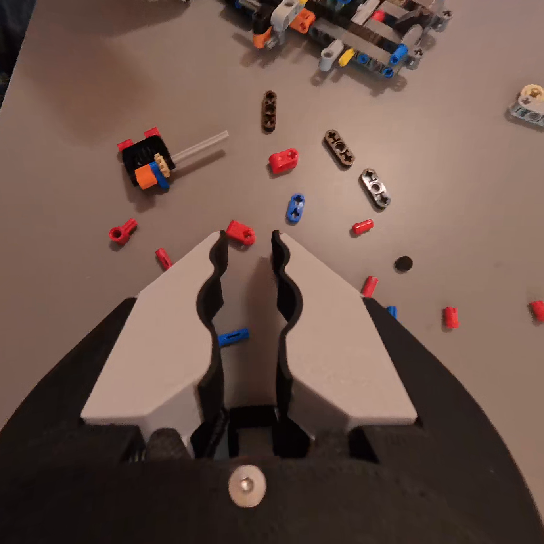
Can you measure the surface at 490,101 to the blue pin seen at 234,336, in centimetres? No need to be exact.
19cm
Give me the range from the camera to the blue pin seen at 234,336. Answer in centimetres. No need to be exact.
16cm
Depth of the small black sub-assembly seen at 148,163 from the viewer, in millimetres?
163mm
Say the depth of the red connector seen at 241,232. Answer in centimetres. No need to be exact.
16cm
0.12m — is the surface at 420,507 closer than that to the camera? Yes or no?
yes
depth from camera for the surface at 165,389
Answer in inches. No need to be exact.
3in
